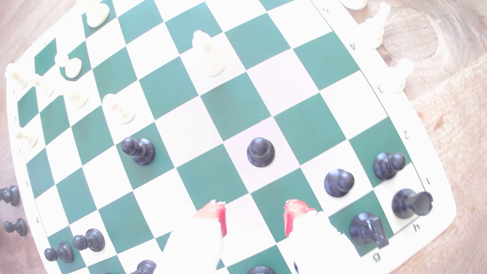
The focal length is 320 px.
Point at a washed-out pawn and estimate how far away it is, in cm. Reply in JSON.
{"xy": [261, 152], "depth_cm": 19.2}
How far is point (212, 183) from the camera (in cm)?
20.3
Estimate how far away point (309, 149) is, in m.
0.20
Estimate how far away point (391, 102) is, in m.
0.21
